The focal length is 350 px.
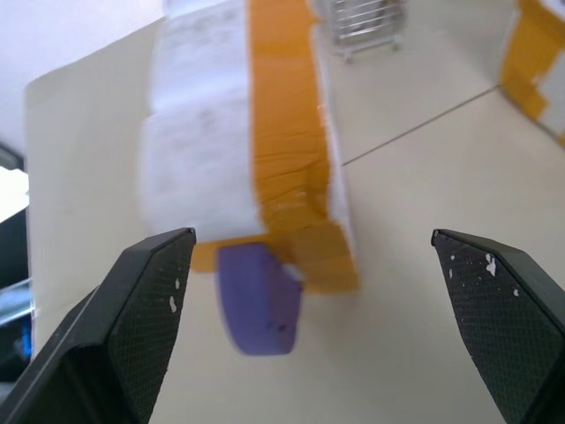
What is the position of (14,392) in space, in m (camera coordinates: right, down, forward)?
(-0.040, 0.027, 0.051)

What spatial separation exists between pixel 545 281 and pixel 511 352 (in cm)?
1.6

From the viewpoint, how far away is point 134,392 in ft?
0.205

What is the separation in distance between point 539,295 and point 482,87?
1.187ft

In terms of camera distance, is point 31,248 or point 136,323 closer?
point 136,323

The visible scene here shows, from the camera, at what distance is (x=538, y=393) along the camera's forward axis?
0.199ft

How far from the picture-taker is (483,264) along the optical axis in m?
0.078

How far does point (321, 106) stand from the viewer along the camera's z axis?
189 mm

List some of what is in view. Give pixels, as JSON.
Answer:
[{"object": "taped box", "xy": [237, 133]}]

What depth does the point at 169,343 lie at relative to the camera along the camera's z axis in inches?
3.07

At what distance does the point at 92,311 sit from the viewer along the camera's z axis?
0.060 metres

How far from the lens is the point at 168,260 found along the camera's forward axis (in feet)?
0.264

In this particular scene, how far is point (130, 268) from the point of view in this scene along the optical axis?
6.9 centimetres

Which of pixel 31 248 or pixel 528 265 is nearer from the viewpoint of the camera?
pixel 528 265

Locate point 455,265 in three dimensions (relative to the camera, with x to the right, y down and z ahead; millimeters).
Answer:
(46, 14, 91)

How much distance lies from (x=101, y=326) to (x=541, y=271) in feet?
0.276

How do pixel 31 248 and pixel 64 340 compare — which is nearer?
pixel 64 340
